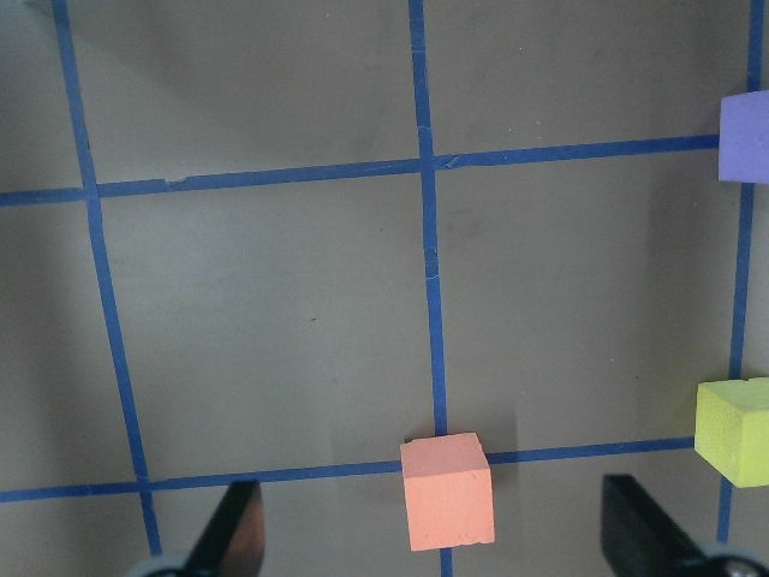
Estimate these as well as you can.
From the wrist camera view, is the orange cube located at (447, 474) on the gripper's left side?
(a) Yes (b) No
b
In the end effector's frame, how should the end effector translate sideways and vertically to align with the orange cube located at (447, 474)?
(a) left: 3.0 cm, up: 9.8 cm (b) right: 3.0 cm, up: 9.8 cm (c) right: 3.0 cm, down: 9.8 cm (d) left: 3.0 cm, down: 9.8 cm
c
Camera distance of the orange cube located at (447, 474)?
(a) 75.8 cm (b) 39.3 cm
b
